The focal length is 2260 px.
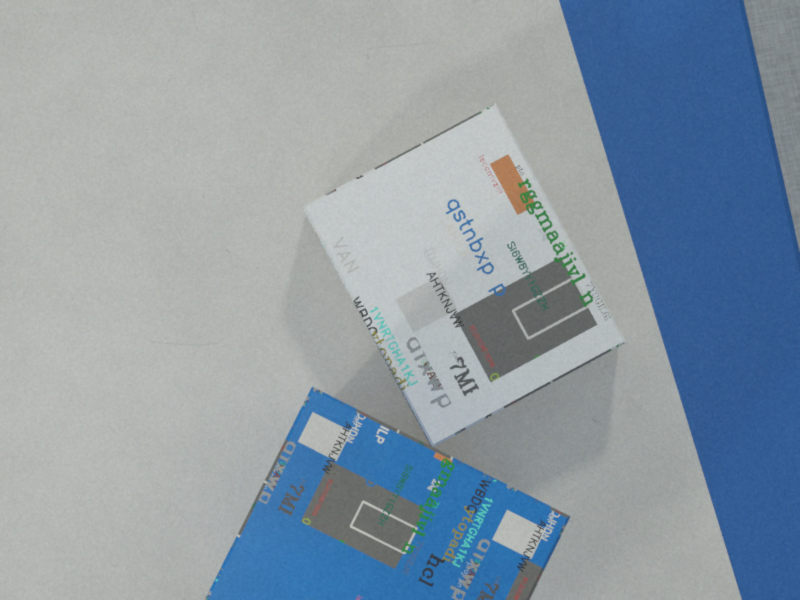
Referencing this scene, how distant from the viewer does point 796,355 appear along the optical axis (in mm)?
750

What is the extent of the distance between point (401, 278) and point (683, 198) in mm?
102

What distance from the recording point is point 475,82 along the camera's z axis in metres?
0.755

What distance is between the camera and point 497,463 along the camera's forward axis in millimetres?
747

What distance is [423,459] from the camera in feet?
1.807

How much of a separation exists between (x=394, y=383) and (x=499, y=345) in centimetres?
4.4

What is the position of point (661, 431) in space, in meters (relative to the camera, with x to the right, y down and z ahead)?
(0.086, 0.043, 0.748)

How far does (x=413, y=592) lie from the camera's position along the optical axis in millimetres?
549

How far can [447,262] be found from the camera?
0.725 meters

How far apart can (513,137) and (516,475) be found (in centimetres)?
11.2

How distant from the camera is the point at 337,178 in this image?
753 mm

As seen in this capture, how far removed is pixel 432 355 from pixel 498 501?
0.176 metres

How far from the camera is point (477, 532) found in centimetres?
55.0

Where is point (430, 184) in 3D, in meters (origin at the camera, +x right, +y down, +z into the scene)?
(0.010, -0.037, 0.727)

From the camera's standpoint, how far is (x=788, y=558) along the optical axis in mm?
746

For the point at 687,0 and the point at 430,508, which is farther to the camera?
the point at 687,0

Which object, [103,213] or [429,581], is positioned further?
[103,213]

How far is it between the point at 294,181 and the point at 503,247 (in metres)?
0.077

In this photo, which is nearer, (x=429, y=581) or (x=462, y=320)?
(x=429, y=581)

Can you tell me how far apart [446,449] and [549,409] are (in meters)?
0.037

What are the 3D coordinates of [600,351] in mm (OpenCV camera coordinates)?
(64, 16, 724)
